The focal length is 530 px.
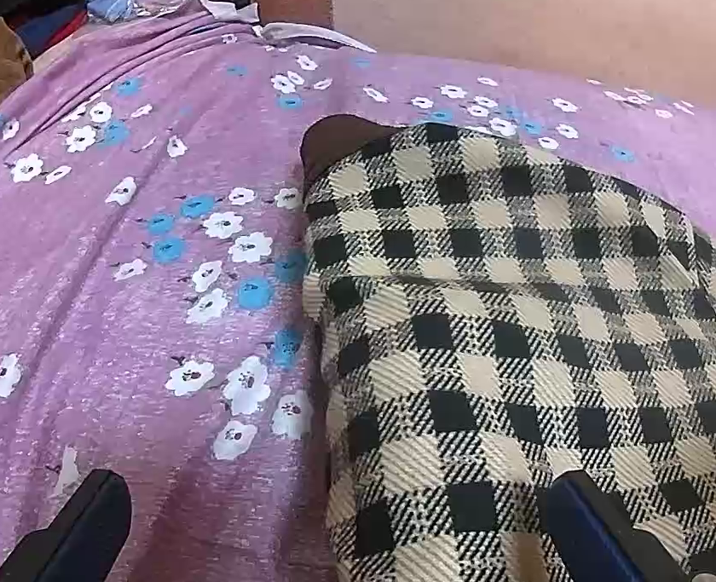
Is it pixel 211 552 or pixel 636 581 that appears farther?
pixel 211 552

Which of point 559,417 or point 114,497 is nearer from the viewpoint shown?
point 114,497

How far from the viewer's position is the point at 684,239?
20.3 cm

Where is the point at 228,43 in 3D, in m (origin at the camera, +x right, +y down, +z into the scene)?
(-0.134, -0.264, 0.500)

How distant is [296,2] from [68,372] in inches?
18.55

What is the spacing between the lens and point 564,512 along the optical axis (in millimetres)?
100

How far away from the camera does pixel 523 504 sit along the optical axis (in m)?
0.120

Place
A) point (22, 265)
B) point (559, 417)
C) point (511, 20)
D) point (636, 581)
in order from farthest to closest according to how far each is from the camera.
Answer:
point (511, 20)
point (22, 265)
point (559, 417)
point (636, 581)

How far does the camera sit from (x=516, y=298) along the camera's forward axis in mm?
175

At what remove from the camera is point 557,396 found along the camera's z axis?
0.152m

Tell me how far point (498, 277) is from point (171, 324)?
147mm

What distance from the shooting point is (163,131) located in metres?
0.350

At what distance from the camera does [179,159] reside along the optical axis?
0.337 metres

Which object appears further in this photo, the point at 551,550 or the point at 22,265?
the point at 22,265

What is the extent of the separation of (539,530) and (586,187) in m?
0.143

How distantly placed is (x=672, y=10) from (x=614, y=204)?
44.8 centimetres

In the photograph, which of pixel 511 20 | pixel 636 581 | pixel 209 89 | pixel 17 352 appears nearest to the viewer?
pixel 636 581

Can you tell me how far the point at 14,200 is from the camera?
0.310 meters

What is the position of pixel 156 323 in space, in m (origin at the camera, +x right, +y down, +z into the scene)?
(-0.094, 0.014, 0.234)

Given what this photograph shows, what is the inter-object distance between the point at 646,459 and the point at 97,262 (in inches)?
10.66

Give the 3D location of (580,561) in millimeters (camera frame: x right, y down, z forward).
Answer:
(46, 54, 89)

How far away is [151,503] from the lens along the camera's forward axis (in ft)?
0.563

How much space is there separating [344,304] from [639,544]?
4.77 inches
